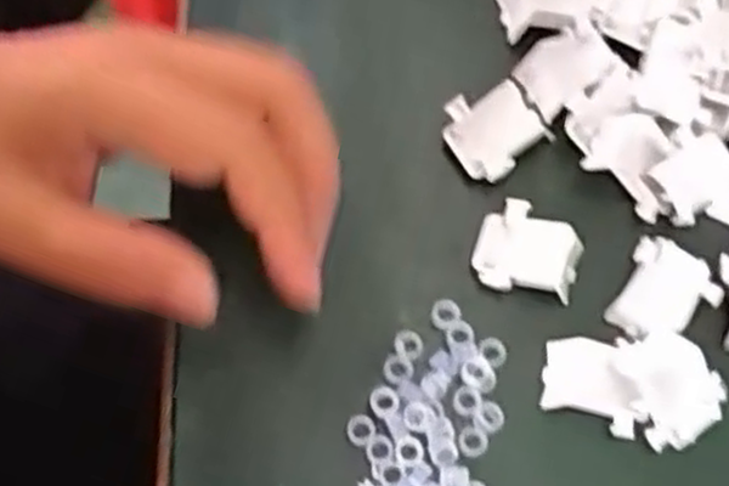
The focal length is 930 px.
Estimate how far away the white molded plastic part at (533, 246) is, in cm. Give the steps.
Edges: (477, 236), (577, 267)
Physical size ≈ 3.4 cm
Size in the image = √((577 - 477)² + (267 - 236)²) = 105 px
Depth = focal length × physical size / size in the image = 930 × 3.4 / 105 = 30.1 cm
